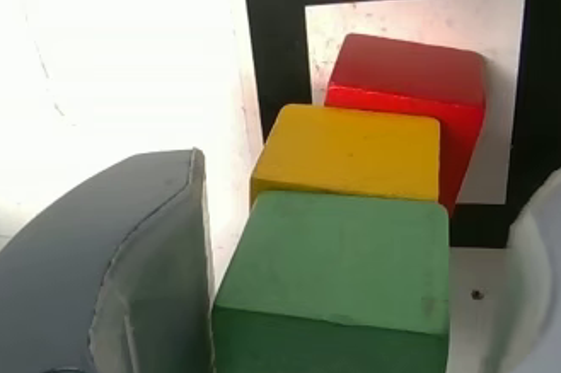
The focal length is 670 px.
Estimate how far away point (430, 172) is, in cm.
14.6
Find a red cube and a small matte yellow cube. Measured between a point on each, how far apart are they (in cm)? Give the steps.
Red cube: at (382, 74), depth ≈ 17.9 cm
Small matte yellow cube: at (341, 150), depth ≈ 15.6 cm
Offset across the image ≈ 2.8 cm
Depth offset = 17.9 - 15.6 = 2.3 cm
Total distance = √(offset across the image² + depth offset²) = √(2.8² + 2.3²) = 3.6 cm
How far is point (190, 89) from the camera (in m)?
0.23
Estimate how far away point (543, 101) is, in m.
0.20
